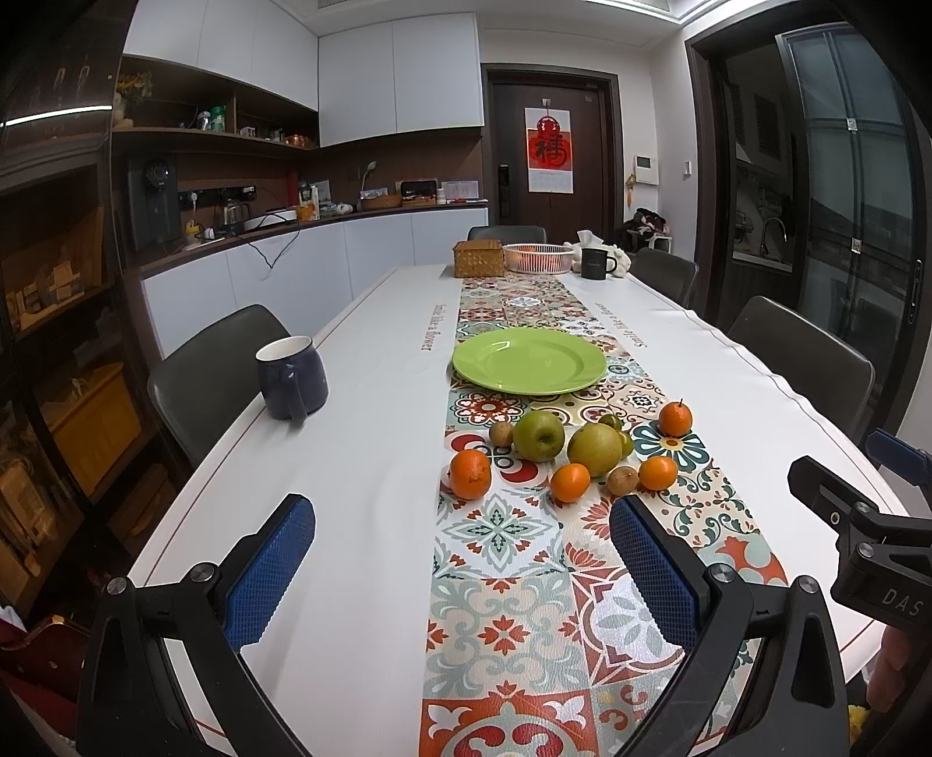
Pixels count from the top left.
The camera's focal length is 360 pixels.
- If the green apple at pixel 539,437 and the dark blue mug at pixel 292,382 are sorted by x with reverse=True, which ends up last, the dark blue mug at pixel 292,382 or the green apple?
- The dark blue mug
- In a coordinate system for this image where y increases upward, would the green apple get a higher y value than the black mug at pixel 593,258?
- No
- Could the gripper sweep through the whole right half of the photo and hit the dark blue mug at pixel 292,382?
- No
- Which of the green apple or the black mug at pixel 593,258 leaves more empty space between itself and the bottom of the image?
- The black mug
